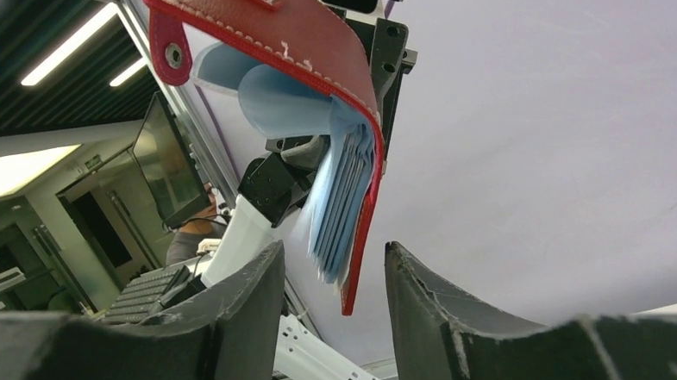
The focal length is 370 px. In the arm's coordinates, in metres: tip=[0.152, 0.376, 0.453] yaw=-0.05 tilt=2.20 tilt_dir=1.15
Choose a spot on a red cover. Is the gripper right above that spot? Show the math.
Red cover: pixel (282, 29)
Going straight down, the gripper lands at: (349, 278)
Error right in the image ≈ 0.019 m (as if seen from straight overhead; perspective puts the point's pixel left of the landing spot)
Error up in the image ≈ -0.022 m (as if seen from straight overhead; perspective puts the point's pixel above the landing spot)
Image right, in the arm's axes = (cos(yaw), sin(yaw)) = (cos(-0.05), sin(-0.05)) = (0.999, -0.050)
Image up, in the arm's axes = (-sin(yaw), cos(yaw)) = (0.050, 0.999)
Move = error right × image right + error up × image up = 0.019 × (0.999, -0.050) + (-0.022) × (0.050, 0.999) = (0.018, -0.023) m
New position = tip + move = (0.152, 0.376) + (0.018, -0.023) = (0.170, 0.353) m
Distance to move = √(0.018² + (-0.023)²) = 0.029 m
Lined up (within 0.02 m)? 0.029 ≥ 0.02, so no
